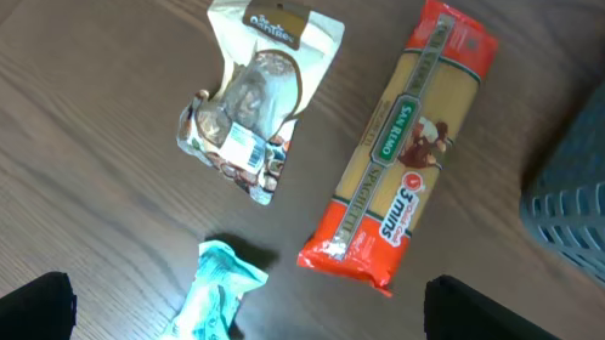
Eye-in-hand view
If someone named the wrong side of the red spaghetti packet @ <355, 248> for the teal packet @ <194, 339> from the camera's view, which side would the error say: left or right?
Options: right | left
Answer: right
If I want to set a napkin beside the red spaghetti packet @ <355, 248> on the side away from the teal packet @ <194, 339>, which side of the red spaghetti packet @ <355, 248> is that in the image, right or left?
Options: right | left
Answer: right
